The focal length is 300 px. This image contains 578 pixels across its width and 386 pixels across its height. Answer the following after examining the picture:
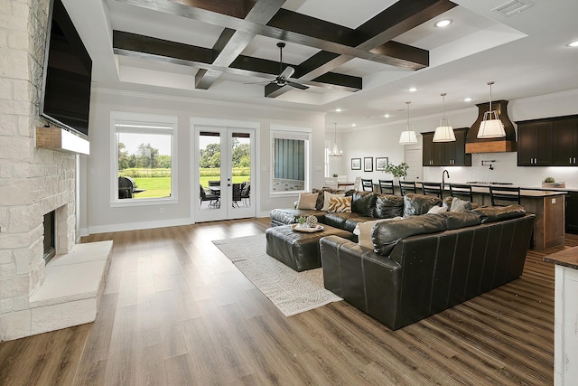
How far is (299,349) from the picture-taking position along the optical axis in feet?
7.43

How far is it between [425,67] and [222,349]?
4935 millimetres

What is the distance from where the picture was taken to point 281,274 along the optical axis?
3768 millimetres

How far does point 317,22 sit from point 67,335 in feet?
13.8

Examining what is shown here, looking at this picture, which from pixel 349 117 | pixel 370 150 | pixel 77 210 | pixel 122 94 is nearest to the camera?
pixel 77 210

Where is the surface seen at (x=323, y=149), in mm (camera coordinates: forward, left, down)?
(8898, -1016, -1267)

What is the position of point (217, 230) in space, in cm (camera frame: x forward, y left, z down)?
(639, 151, 80)

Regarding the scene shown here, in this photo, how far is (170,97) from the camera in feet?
21.9

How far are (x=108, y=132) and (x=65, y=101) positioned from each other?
11.2 ft

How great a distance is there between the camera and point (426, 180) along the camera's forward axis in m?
9.54

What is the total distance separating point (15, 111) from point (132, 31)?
8.33ft

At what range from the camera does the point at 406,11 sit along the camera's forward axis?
3.37m

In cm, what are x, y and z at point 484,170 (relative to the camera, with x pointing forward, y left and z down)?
(796, -511, -59)

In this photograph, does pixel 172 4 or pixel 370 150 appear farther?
pixel 370 150

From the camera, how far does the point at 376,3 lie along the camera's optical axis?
3514 mm

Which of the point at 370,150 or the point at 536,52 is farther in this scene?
the point at 370,150

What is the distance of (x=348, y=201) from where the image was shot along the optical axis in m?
5.82

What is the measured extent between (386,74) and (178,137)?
459 cm

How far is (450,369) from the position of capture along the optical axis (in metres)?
2.03

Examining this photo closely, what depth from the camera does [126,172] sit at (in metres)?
6.46

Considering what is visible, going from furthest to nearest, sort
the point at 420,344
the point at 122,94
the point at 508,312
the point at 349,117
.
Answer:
1. the point at 349,117
2. the point at 122,94
3. the point at 508,312
4. the point at 420,344

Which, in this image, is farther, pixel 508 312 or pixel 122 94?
pixel 122 94

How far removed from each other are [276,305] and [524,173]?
7.24 metres
